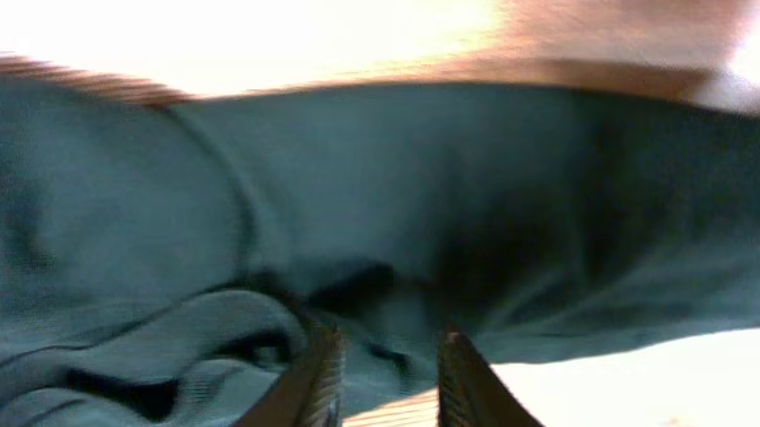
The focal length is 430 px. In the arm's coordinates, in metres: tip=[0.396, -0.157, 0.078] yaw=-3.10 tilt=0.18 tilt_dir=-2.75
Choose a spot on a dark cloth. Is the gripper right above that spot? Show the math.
Dark cloth: at (498, 191)
Going straight down, the gripper lands at: (357, 197)
Offset right in the image ≈ 0.059 m
Offset up in the image ≈ 0.000 m
Image right, in the arm's axes = (cos(yaw), sin(yaw)) = (cos(-3.10), sin(-3.10)) = (-0.999, -0.042)
Image up, in the arm's axes = (-sin(yaw), cos(yaw)) = (0.042, -0.999)
Move = offset right · image right + offset up · image up = 0.059 · (-0.999, -0.042) + 0.000 · (0.042, -0.999) = (-0.059, -0.002) m
Goal = tip + move = (0.396, -0.157) + (-0.059, -0.002) = (0.337, -0.159) m
Length of the move = √((-0.059)² + (-0.002)²) = 0.059 m
Lined up (within 0.02 m)? 0.059 ≥ 0.02, so no
